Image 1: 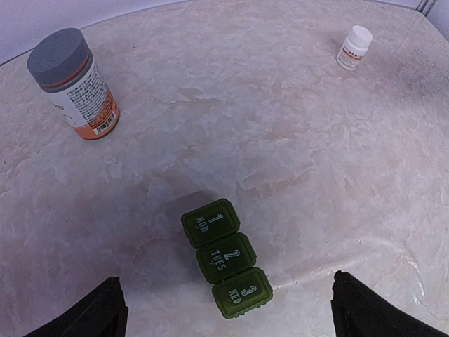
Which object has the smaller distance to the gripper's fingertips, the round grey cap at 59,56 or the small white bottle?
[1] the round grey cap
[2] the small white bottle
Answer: 1
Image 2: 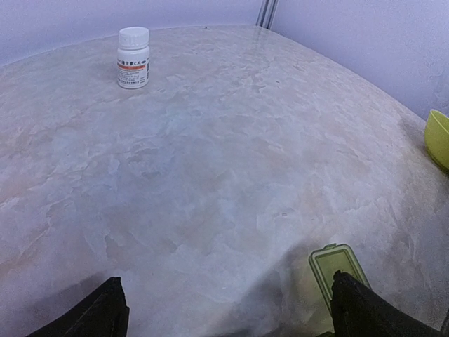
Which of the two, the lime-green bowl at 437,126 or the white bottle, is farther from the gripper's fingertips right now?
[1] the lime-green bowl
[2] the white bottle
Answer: 1
